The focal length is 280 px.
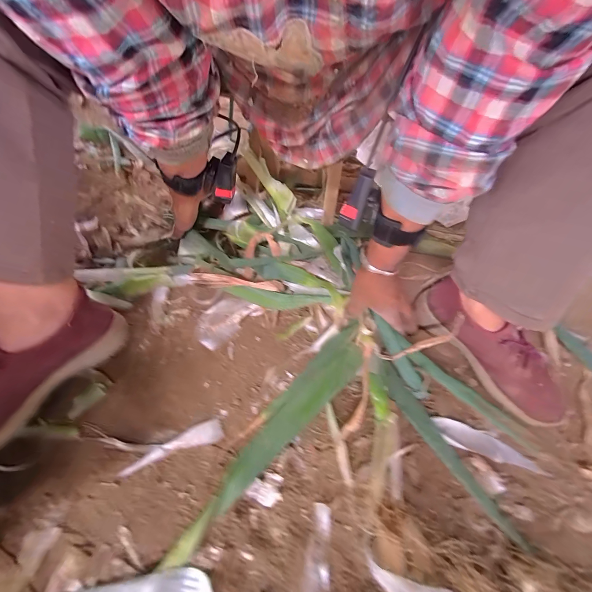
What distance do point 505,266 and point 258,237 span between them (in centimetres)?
32.2

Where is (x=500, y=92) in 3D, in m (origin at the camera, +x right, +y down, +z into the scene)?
(0.133, -0.132, 0.181)

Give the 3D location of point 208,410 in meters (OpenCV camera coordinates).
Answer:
(-0.118, 0.154, 0.373)

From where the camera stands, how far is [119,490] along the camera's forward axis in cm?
32.4

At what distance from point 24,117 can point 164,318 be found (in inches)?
11.13

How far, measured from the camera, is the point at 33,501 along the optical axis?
1.030 feet

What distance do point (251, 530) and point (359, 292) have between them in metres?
0.30

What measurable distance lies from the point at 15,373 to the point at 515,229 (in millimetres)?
555

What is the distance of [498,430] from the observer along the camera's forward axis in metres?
0.36

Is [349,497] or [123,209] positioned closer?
[349,497]

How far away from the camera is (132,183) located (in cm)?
59.3

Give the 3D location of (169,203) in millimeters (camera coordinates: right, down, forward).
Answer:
(-261, -192, 573)

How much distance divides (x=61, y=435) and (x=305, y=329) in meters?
0.34

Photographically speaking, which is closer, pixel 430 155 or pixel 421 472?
pixel 430 155

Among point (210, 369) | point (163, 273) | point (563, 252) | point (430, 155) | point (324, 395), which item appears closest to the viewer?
point (430, 155)

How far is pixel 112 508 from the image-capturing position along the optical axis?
0.32m

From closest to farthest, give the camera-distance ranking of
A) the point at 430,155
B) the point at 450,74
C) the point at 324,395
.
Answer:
the point at 450,74 → the point at 430,155 → the point at 324,395

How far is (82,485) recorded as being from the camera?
0.33m

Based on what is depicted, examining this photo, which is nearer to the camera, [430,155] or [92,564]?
[430,155]

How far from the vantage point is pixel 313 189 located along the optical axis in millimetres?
615

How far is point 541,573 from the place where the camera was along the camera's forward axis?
265 mm

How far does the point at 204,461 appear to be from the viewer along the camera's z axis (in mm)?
339

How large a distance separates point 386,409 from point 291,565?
7.58 inches
